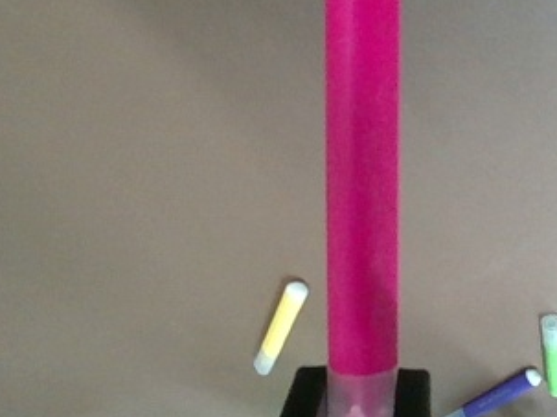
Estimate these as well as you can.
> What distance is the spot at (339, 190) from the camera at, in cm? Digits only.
14.3
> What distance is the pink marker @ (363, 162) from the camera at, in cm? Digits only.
13.9
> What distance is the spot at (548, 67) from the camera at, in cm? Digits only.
34.0
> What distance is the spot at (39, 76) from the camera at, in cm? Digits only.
37.7
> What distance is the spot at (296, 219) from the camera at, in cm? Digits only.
45.7
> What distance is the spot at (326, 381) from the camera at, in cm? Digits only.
15.7
